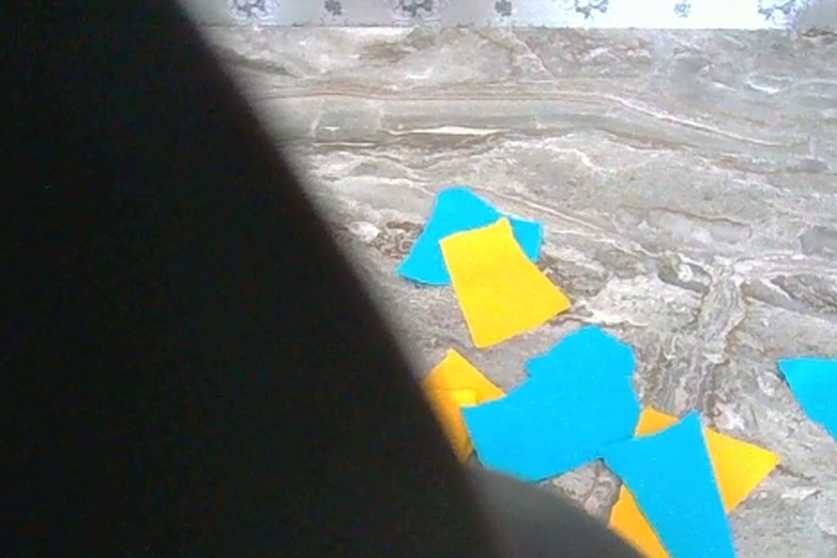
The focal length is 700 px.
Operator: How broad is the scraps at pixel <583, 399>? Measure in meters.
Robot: 0.053 meters
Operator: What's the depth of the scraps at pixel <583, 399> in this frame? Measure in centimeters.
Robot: 31.4 centimeters
